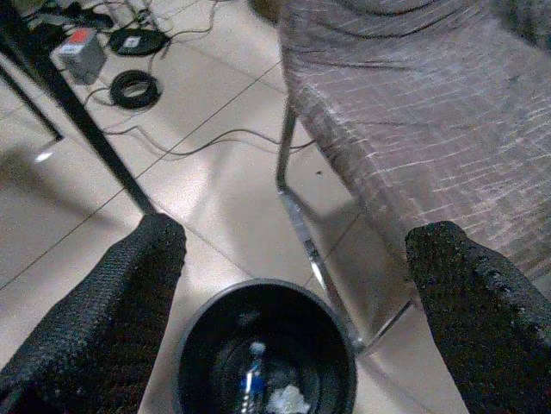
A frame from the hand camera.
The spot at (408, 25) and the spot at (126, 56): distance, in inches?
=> 38.5
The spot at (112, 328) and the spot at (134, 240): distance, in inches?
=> 0.9
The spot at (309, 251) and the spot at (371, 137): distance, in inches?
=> 15.7
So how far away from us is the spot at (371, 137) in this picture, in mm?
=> 445
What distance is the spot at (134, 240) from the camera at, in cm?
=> 7.9
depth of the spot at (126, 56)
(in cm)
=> 118.1
